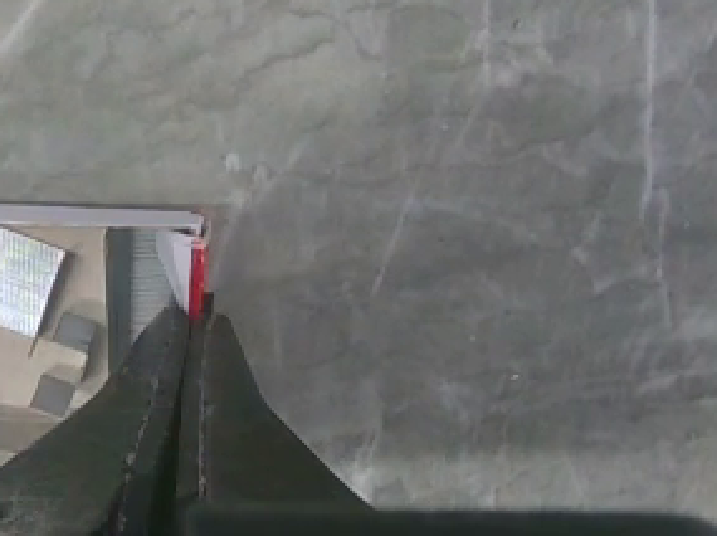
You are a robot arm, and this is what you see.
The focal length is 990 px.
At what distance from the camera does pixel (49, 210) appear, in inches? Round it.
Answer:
5
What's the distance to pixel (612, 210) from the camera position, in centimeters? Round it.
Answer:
15
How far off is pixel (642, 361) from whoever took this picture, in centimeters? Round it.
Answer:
16
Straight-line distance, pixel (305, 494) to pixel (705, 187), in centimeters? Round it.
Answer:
9
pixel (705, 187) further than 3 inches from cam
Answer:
yep
